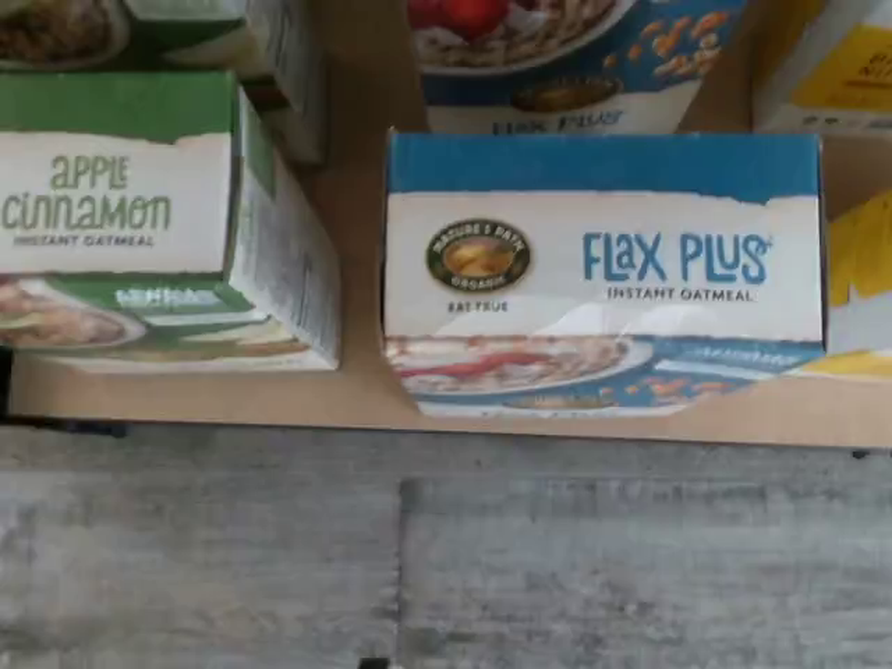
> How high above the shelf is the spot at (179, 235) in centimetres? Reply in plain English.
The spot at (179, 235) is 20.2 centimeters above the shelf.
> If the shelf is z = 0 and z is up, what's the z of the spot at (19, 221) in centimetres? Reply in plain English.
The spot at (19, 221) is 20.2 centimeters above the shelf.
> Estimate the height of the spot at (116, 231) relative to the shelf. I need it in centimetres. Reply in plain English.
Relative to the shelf, the height of the spot at (116, 231) is 20.2 centimeters.
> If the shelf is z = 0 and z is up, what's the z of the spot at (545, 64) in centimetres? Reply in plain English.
The spot at (545, 64) is 11.6 centimeters above the shelf.
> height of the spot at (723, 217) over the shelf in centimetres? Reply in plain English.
The spot at (723, 217) is 20.5 centimeters above the shelf.
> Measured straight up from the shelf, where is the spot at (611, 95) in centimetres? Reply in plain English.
The spot at (611, 95) is 8.8 centimeters above the shelf.
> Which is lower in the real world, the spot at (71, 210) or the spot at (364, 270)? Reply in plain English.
The one that's lower is the spot at (364, 270).
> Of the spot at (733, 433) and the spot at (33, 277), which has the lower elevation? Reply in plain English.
The one that's lower is the spot at (733, 433).
